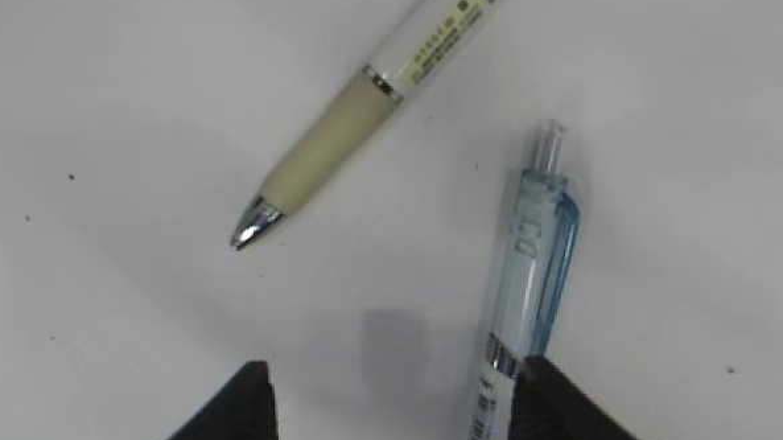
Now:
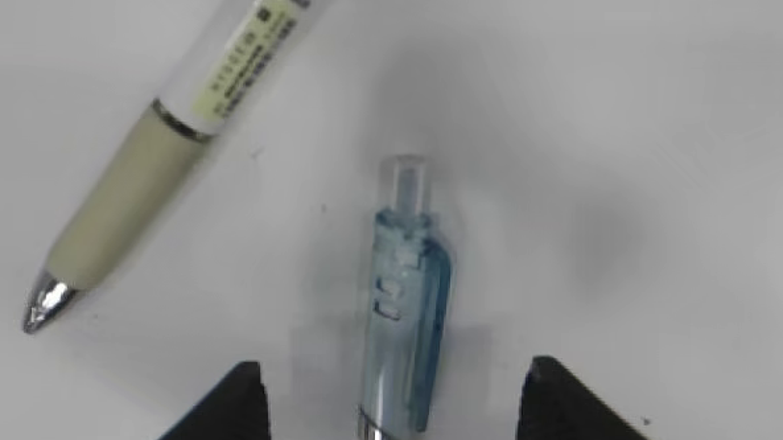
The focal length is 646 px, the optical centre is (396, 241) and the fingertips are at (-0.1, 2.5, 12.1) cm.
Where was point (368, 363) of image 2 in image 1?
[503, 294]
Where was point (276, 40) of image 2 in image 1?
[466, 25]
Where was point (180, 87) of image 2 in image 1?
[386, 57]
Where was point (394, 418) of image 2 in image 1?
[520, 341]
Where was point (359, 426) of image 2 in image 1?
[488, 348]
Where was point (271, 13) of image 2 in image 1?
[468, 4]
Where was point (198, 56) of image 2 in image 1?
[403, 33]
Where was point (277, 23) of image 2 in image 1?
[471, 12]
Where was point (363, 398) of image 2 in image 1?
[495, 324]
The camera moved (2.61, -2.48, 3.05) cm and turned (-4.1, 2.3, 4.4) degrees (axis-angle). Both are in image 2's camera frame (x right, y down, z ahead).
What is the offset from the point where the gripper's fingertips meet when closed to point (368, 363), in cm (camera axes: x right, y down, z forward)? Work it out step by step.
Same point in image 1: (503, 294)
Lens distortion: small
Corrected for the turn = (503, 294) rotated by (4.1, -2.3, -4.4) degrees = (478, 240)
Parallax in y = 240 - 363 = -123 px
Pixels from centre = 240 - 241 = -1 px
Depth = (focal length · move down - pixels from centre · move ahead) / parallax = (646 · (-2.48) - (-1) · 3.05) / (-123) = (-1602.08 - (-3.05)) / (-123) = -1599.03 / (-123) = 13.0 cm
Right of the camera = (x - centre x) · depth / focal length = (368 - 396) · 13.0 / 646 = -0.6 cm
Down from the camera = (y - centre y) · depth / focal length = (363 - 241) · 13.0 / 646 = 2.5 cm
Offset = (right, down, depth) - fingertips = (-0.6, 2.5, 13.0) - (-0.1, 2.5, 12.1) = (-0.5, 0.0, 0.9) cm
Between the fingers? maybe
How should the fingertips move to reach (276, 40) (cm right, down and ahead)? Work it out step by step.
Same point in image 1: (466, 25)
Lens distortion: small
Corrected for the turn = (466, 25) rotated by (4.1, -2.3, -4.4) degrees = (422, -31)
Parallax in x = 422 - 276 = 146 px
Pixels from centre = 422 - 396 = 26 px
Depth = (focal length · move right - pixels from centre · move ahead) / parallax = (646 · 2.61 - 26 · 3.05) / 146 = (1686.06 - 79.3) / 146 = 1606.76 / 146 = 11.0 cm
Right of the camera = (x - centre x) · depth / focal length = (276 - 396) · 11.0 / 646 = -2.0 cm
Down from the camera = (y - centre y) · depth / focal length = (40 - 241) · 11.0 / 646 = -3.4 cm
Offset = (right, down, depth) - fingertips = (-2.0, -3.4, 11.0) - (-0.1, 2.5, 12.1) = (-1.9, -5.9, -1.1) cm
Between the fingers? no
